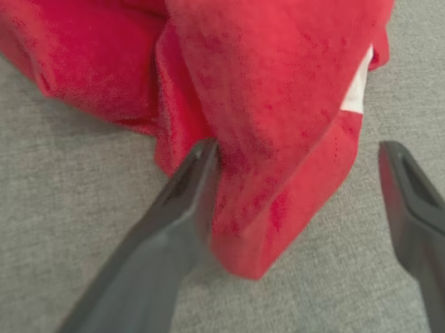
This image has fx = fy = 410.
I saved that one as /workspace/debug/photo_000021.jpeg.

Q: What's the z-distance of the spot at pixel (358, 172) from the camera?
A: 15.9 cm
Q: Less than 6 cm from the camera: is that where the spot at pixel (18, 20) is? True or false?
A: False
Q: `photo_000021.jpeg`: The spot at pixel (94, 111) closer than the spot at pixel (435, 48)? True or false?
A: True
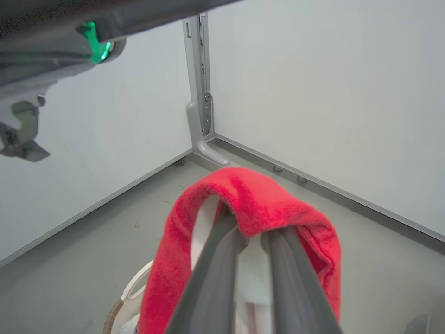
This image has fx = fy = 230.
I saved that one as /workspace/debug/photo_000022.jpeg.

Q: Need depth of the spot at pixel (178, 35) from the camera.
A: 59.9 cm
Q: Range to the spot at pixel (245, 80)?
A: 69.1 cm
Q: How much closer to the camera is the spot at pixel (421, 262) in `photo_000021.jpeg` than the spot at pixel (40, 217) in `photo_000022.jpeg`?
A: 46.1 cm
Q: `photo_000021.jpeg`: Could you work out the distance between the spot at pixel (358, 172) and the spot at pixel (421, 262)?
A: 8.5 cm
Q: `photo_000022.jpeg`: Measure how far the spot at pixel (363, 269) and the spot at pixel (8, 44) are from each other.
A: 69.3 cm
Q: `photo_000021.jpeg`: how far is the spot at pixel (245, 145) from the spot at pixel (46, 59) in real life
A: 5.8 cm
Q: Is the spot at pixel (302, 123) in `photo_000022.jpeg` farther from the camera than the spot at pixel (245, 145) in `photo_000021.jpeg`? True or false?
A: True
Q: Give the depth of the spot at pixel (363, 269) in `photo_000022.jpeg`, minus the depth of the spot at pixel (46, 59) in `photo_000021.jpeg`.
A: 42.9 cm
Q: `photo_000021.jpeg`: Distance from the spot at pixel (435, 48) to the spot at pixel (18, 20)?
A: 21.1 cm
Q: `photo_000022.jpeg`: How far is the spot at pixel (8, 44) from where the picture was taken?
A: 6.9 cm
